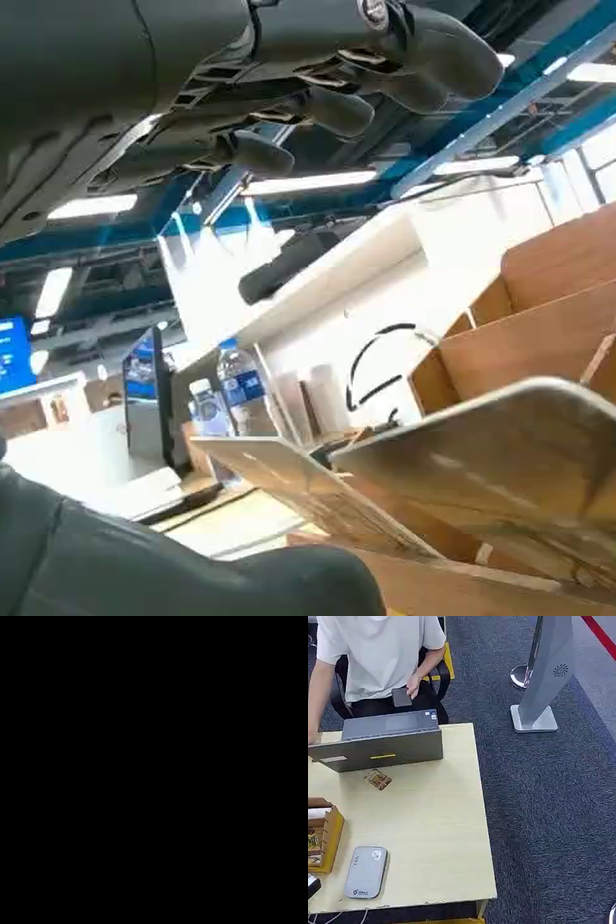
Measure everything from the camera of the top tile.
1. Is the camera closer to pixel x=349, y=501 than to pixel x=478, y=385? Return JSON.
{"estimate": true}
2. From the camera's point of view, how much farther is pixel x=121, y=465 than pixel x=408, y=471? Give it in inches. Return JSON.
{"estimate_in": 60.2}
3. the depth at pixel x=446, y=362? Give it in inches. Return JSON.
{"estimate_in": 9.2}
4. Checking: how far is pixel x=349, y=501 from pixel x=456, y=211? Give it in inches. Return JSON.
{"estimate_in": 17.9}
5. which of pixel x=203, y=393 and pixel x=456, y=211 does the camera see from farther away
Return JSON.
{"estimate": "pixel x=203, y=393"}
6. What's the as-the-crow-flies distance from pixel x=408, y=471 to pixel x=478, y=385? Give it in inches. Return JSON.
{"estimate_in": 6.3}
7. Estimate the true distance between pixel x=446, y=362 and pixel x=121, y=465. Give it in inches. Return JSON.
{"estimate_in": 60.8}
